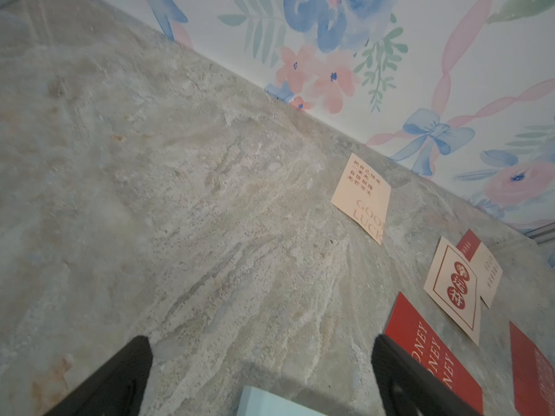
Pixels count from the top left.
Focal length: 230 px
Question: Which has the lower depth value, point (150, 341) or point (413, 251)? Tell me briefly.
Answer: Point (150, 341), by the look of it.

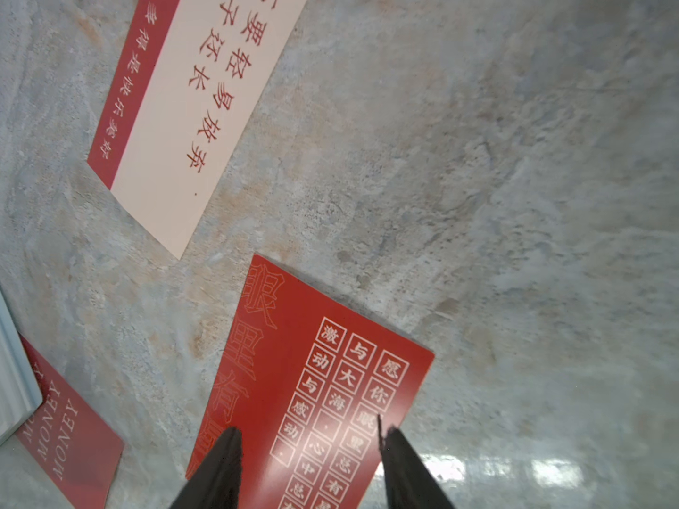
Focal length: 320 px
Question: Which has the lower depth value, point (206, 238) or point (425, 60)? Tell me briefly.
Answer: Point (425, 60), by the look of it.

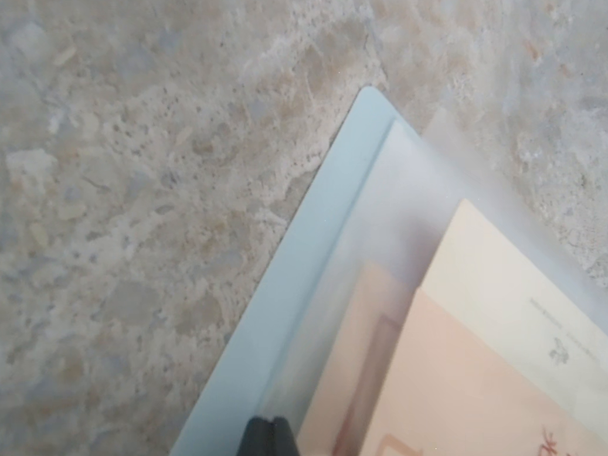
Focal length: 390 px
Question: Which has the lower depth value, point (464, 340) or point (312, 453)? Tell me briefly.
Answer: Point (312, 453), by the look of it.

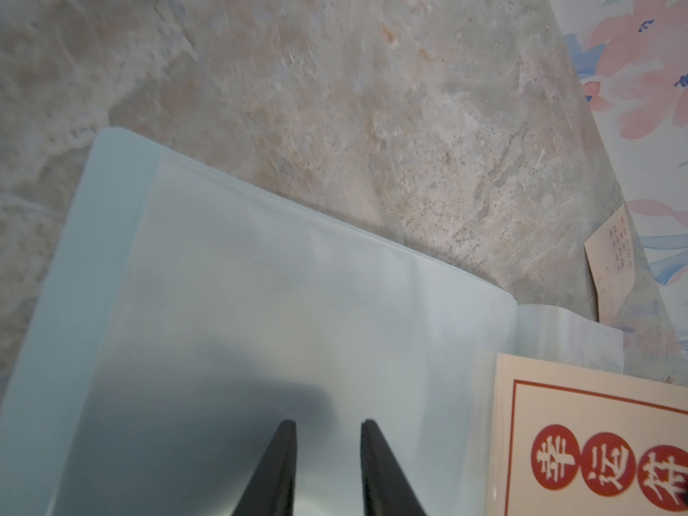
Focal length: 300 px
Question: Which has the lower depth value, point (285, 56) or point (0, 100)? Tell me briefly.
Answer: Point (0, 100), by the look of it.

